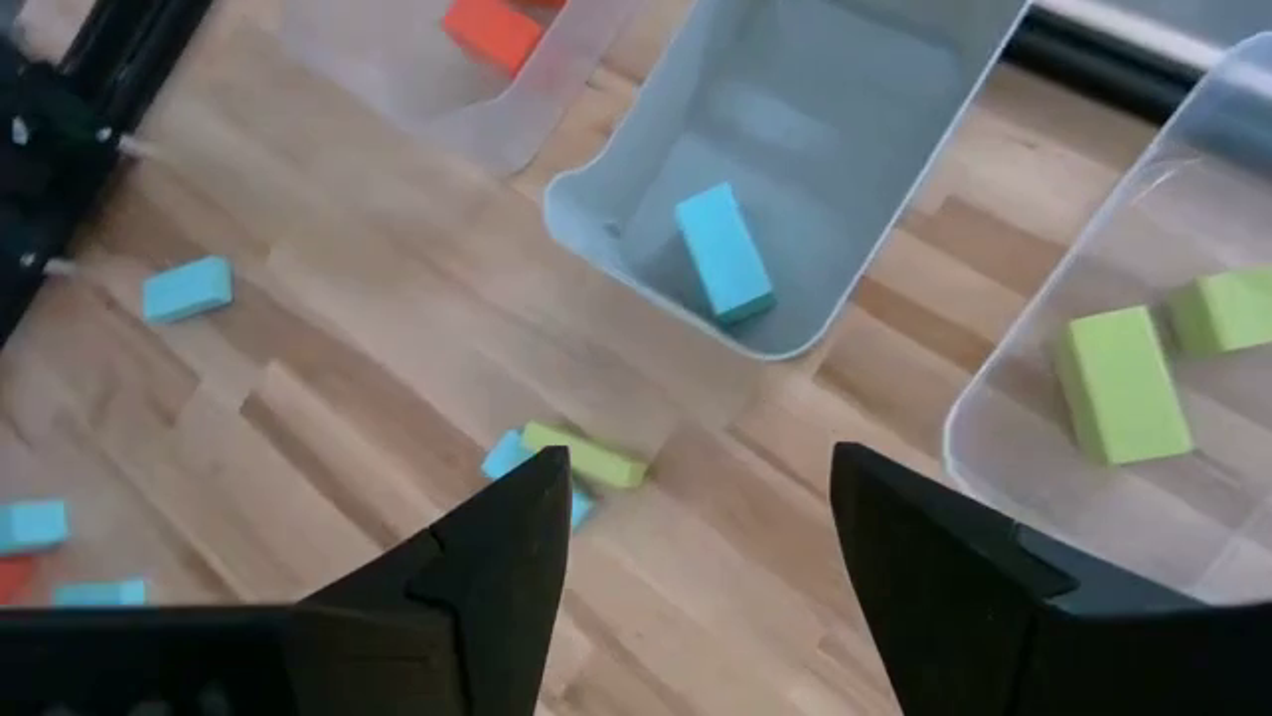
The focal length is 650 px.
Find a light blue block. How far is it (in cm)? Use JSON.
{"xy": [720, 251], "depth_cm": 31.5}
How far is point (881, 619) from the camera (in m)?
0.09
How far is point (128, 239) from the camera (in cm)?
47.5
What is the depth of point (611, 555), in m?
0.34
